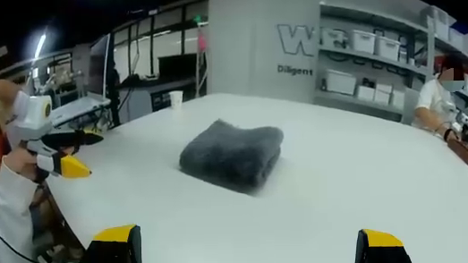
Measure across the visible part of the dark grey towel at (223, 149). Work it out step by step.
Actual span ≈ 18.9 cm
Opposite edges: (193, 140), (274, 164)
Span in pixels = √((274 - 193)² + (164 - 140)²) = 84 px
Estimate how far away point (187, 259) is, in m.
0.21
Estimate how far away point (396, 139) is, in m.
0.63
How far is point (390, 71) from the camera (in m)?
1.99
